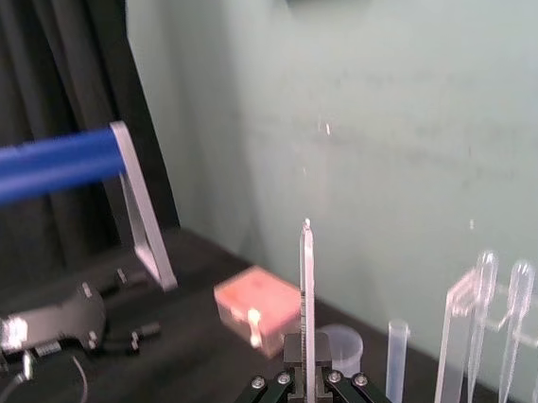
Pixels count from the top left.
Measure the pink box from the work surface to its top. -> roughly 2.1 inches
